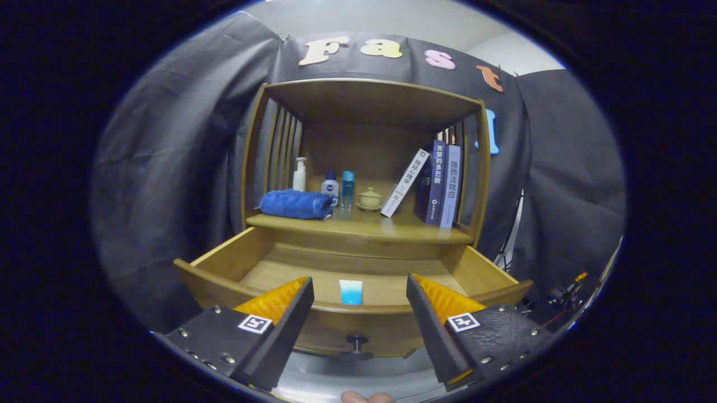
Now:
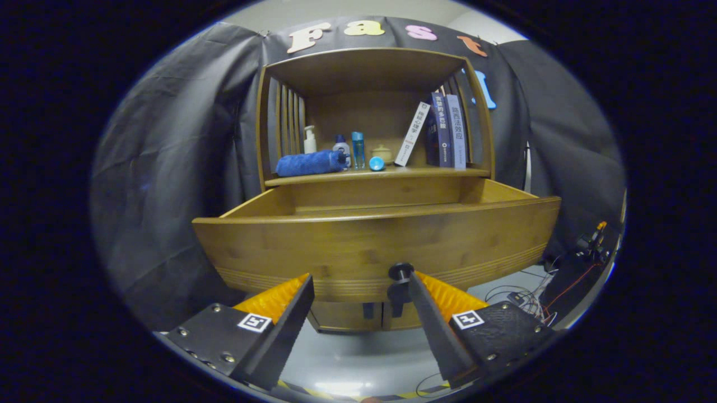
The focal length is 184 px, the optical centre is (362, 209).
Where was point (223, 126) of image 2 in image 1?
[219, 137]
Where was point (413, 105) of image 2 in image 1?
[412, 147]
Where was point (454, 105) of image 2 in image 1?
[454, 158]
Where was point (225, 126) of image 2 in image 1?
[221, 137]
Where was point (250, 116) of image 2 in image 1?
[247, 130]
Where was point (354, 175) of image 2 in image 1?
[335, 232]
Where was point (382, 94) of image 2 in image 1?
[383, 129]
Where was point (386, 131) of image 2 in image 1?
[379, 171]
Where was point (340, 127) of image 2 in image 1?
[334, 160]
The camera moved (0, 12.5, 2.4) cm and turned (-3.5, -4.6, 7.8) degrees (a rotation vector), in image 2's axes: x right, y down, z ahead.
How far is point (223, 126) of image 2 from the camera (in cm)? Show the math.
Match in image 1: (219, 137)
Lens distortion: too large to triangulate
Estimated depth: about 59.2 cm
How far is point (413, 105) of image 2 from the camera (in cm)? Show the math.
Match in image 1: (412, 147)
Lens distortion: too large to triangulate
Estimated depth: about 60.4 cm
